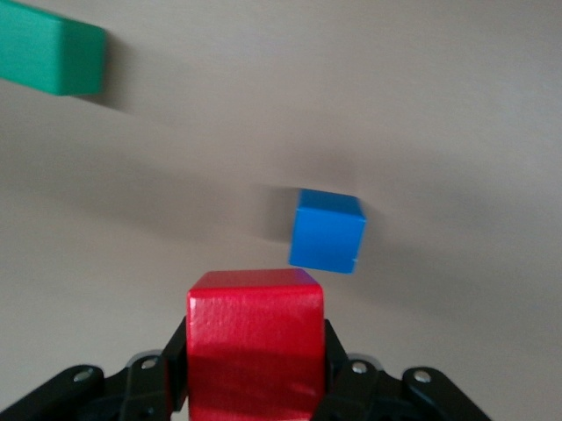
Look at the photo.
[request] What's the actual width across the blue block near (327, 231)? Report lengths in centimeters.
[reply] 5.2 cm.
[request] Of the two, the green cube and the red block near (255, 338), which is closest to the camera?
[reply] The red block.
